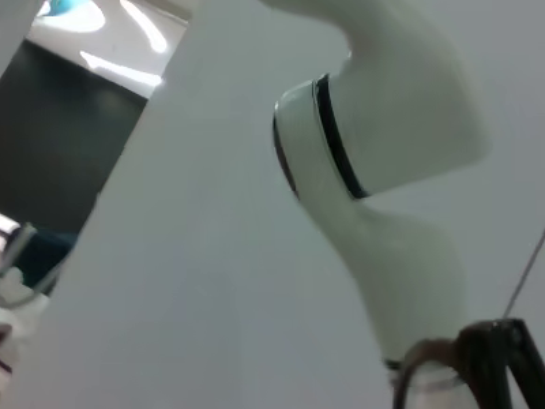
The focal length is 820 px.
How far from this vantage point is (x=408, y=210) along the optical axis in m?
0.751

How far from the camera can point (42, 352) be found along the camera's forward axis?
0.774 metres

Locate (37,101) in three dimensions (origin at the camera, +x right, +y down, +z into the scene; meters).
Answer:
(-1.457, -0.638, 5.170)

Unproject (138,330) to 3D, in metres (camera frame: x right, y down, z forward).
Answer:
(-0.124, 0.117, 0.766)

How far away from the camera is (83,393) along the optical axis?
767mm

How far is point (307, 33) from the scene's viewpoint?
76.8 cm

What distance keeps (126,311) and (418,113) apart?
451 millimetres

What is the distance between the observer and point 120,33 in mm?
4867

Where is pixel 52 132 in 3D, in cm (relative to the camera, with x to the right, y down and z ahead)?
(-134.3, -43.7, 508.0)

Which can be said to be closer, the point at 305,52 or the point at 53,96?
the point at 305,52

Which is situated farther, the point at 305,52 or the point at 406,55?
the point at 305,52

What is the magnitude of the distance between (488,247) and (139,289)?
12.66 inches

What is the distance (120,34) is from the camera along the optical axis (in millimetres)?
4865

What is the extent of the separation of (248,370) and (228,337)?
3.5 cm

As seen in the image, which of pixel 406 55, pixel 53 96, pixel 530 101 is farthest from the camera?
pixel 53 96

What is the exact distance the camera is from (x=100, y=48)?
489.4cm

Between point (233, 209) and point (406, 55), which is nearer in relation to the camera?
point (406, 55)

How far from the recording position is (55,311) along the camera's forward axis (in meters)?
0.775

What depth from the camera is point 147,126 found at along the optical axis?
0.779 metres

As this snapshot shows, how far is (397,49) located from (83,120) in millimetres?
4799

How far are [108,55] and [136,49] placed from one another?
0.598ft

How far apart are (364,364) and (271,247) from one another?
0.135m

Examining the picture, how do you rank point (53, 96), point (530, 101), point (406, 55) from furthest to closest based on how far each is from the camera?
1. point (53, 96)
2. point (530, 101)
3. point (406, 55)
